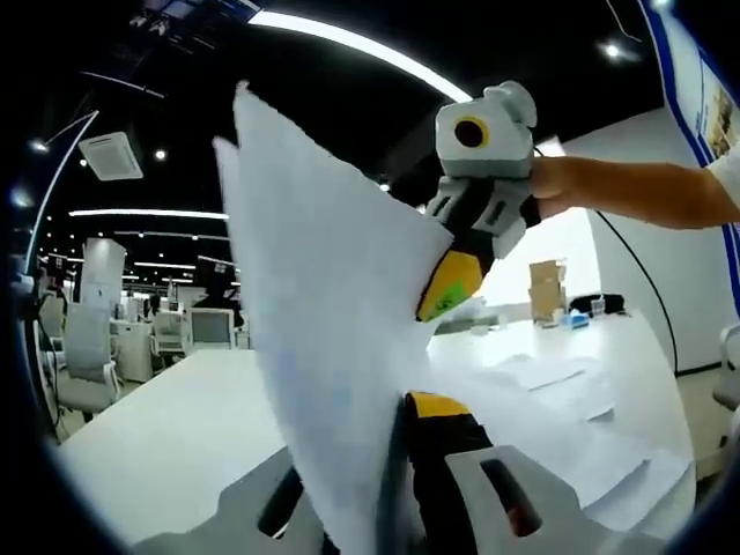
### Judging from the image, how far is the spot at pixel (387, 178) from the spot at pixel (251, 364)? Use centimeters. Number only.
338

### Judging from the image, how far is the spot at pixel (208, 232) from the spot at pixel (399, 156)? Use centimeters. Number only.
422

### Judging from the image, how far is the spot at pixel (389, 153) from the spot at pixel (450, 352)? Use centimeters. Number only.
285

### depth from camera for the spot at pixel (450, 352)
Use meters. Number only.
0.77

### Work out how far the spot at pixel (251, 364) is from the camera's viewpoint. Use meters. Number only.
0.57

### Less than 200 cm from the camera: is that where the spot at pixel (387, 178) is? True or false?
false

